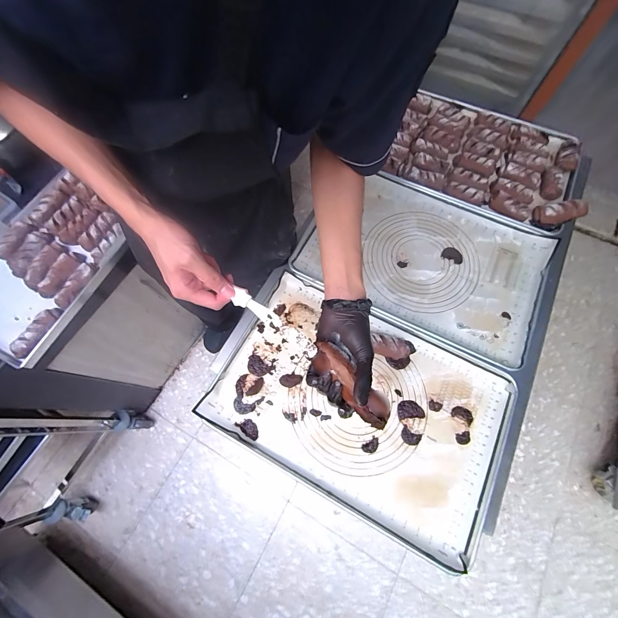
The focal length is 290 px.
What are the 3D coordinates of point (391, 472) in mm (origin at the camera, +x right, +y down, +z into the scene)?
(163, 326, 569)

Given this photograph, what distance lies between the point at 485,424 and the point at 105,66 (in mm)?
776

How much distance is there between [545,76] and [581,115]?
0.818 feet

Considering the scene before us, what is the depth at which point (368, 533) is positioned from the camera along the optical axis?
3.627 feet

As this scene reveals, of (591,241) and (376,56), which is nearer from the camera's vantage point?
(376,56)

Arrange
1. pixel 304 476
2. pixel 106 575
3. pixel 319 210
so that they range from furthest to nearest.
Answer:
1. pixel 106 575
2. pixel 304 476
3. pixel 319 210

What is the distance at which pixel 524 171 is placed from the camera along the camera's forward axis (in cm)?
78.7

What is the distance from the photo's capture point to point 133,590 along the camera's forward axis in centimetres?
100.0

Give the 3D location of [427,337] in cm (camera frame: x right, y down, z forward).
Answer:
(27.6, 6.7, 66.8)

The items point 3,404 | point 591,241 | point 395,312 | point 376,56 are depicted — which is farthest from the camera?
point 591,241

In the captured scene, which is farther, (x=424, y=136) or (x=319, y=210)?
(x=424, y=136)

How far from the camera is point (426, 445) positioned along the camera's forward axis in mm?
590

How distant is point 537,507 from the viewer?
1070 mm

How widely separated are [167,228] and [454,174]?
78.6 centimetres

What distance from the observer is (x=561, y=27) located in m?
1.130

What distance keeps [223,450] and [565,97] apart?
2.184 m

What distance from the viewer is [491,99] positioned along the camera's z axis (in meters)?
1.386

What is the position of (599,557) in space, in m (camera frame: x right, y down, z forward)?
(1.045, 0.893, 1.030)

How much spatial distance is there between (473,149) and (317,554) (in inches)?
58.05

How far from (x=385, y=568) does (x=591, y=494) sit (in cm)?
83.3

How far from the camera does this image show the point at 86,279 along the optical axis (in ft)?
2.260

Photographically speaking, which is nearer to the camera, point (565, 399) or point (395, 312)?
point (395, 312)

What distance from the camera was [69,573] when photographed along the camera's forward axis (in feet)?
3.128
